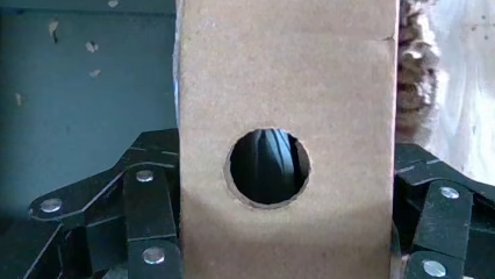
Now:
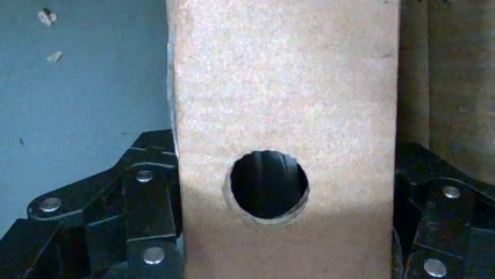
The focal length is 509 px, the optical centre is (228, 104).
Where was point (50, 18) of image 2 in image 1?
[94, 47]
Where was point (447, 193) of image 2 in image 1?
on the gripper
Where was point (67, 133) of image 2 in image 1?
[100, 125]
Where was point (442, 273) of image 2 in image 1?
on the gripper
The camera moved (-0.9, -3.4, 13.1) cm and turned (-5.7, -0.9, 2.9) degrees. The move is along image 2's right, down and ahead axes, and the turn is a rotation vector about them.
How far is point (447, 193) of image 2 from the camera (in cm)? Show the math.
Same point in image 1: it moves with the camera, so can't triangulate
Estimated depth ≈ 11.1 cm
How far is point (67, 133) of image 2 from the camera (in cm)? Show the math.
Same point in image 1: (100, 125)
Lens distortion: small
With the camera's turn undone = (100, 125) rotated by (5.7, 0.9, -2.9) degrees = (108, 81)
Shift in y = 81 - 133 = -52 px
Pixels from centre = 81 - 104 = -23 px
Depth = (focal length · move down - pixels from centre · move ahead) / shift = (509 · (-3.4) - (-23) · 13.1) / (-52) = (-1730.6 - (-301.3)) / (-52) = -1429.3 / (-52) = 27.5 cm
